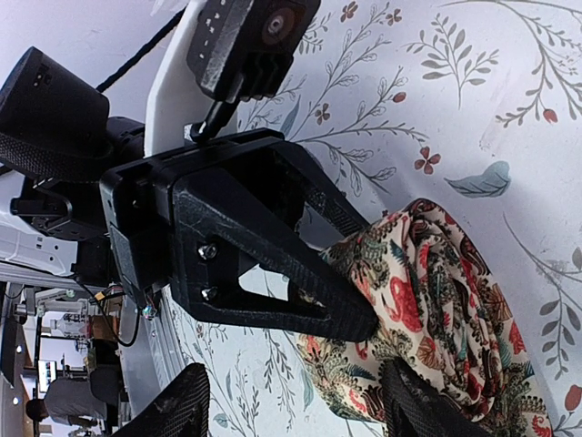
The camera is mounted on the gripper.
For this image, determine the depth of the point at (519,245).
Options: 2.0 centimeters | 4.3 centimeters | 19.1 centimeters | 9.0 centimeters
9.0 centimeters

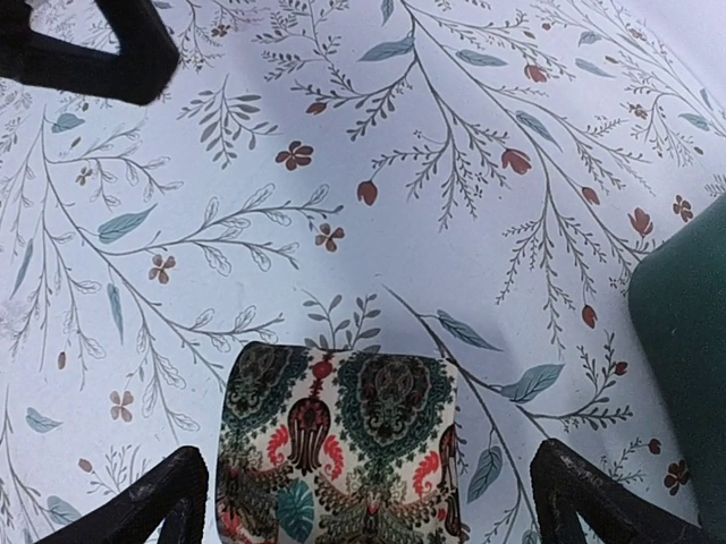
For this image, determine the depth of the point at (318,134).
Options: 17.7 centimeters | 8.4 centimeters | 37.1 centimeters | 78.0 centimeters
17.7 centimeters

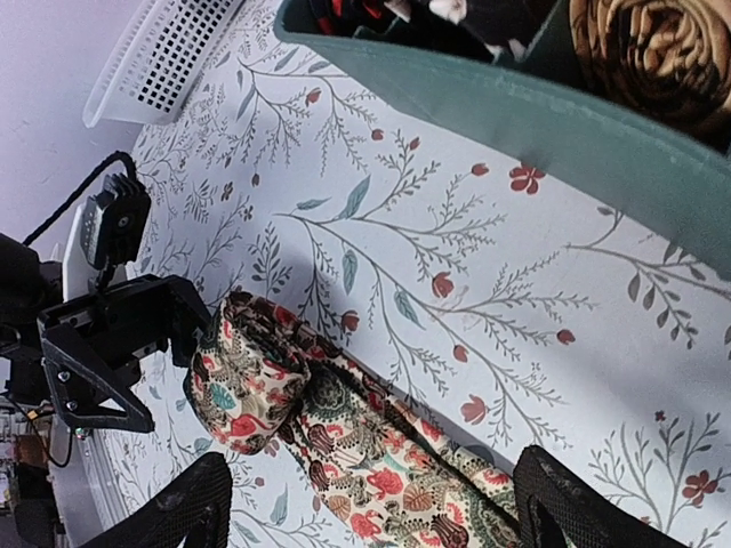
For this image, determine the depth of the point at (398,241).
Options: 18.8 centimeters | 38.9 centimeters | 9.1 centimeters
18.8 centimeters

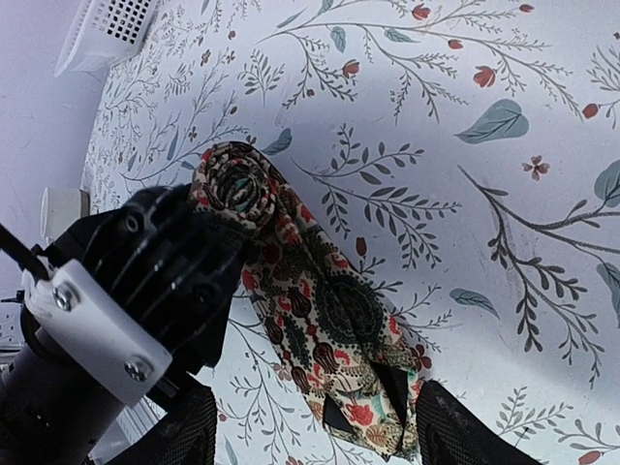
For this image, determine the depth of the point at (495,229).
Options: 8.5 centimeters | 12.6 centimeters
12.6 centimeters

